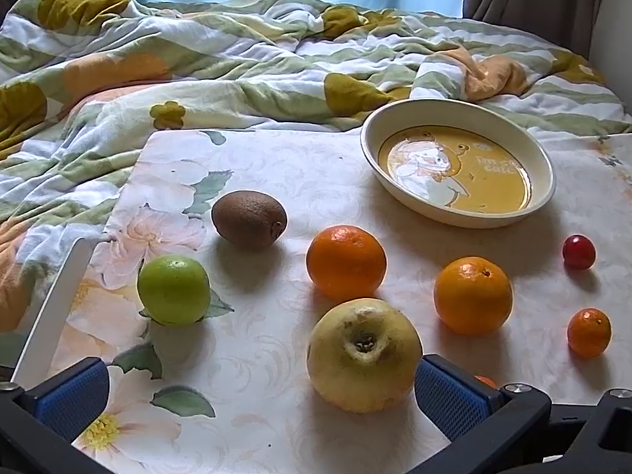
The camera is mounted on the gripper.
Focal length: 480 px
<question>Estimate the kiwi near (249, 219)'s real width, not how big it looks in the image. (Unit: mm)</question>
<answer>54 mm</answer>
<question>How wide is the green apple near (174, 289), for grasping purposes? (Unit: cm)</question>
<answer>5.0 cm</answer>
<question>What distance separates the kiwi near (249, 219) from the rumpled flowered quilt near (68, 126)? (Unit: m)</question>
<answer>0.684 m</answer>
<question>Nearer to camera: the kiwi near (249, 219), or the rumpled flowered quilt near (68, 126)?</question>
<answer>the kiwi</answer>
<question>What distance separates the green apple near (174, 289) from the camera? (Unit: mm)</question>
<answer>317 mm</answer>
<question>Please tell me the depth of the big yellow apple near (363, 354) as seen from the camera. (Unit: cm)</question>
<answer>26.2 cm</answer>
